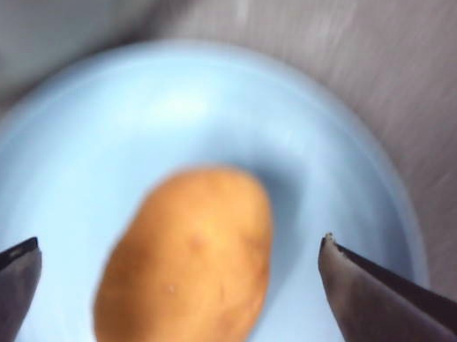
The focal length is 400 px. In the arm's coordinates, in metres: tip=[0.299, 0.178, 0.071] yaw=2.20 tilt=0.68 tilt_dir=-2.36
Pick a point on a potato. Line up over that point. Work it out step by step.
Potato: at (188, 270)
Going straight down, the gripper lands at: (181, 248)
Offset right in the picture ≈ 0.002 m
Offset up in the picture ≈ -0.007 m
Picture right, in the arm's axes = (cos(yaw), sin(yaw)) = (cos(2.20), sin(2.20)) = (-0.589, 0.808)
Picture up, in the arm's axes = (-sin(yaw), cos(yaw)) = (-0.808, -0.589)
Move = offset right · picture right + offset up · picture up = 0.002 · (-0.589, 0.808) + (-0.007) · (-0.808, -0.589) = (0.004, 0.006) m
Target = tip + move = (0.299, 0.178) + (0.004, 0.006) = (0.303, 0.184) m
Length of the move = √(0.004² + 0.006²) = 0.007 m
Lined up before the move (within 0.02 m)? 0.007 < 0.02, so yes
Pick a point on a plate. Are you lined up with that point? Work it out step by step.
Plate: at (157, 120)
Going straight down, the gripper lands at: (181, 248)
Offset right in the picture ≈ -0.017 m
Offset up in the picture ≈ 0.068 m
Picture right, in the arm's axes = (cos(yaw), sin(yaw)) = (cos(2.20), sin(2.20)) = (-0.589, 0.808)
Picture up, in the arm's axes = (-sin(yaw), cos(yaw)) = (-0.808, -0.589)
Move = offset right · picture right + offset up · picture up = -0.017 · (-0.589, 0.808) + 0.068 · (-0.808, -0.589) = (-0.045, -0.054) m
Target = tip + move = (0.299, 0.178) + (-0.045, -0.054) = (0.254, 0.124) m
Length of the move = √((-0.045)² + (-0.054)²) = 0.070 m
Lined up (within 0.02 m)? 0.070 ≥ 0.02, so no
